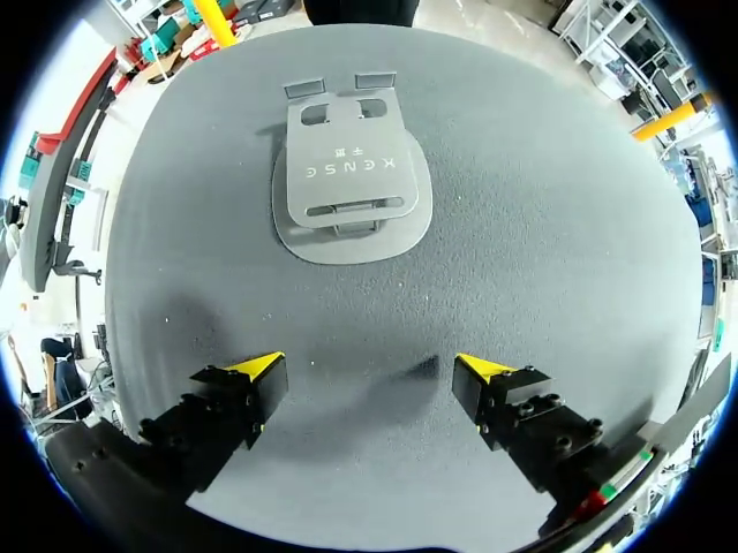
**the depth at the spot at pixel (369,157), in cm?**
10.3

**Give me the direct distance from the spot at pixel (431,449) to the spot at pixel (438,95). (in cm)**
22.5

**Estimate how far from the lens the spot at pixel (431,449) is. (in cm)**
11.5

